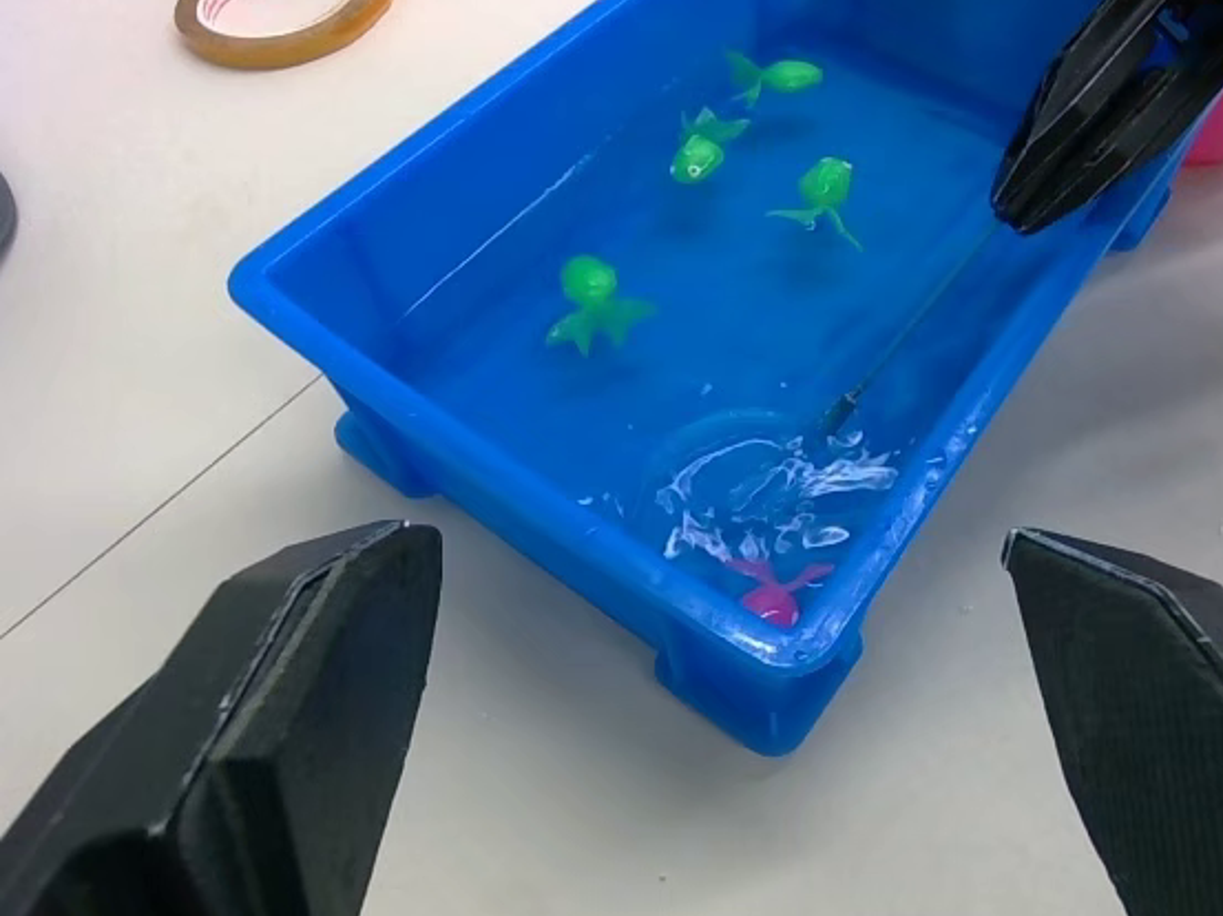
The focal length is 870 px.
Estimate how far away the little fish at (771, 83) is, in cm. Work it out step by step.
Real size ≈ 2.9 cm
Edges: (732, 78), (806, 88)
Apparent size = sqrt((806 - 732)^2 + (88 - 78)^2) = 75 px
Distance from the camera = focal length * real size / apparent size = 870 * 2.9 / 75 = 33.6 cm
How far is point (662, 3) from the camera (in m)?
0.29
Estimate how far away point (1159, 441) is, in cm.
26.0
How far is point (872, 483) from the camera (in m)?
0.25
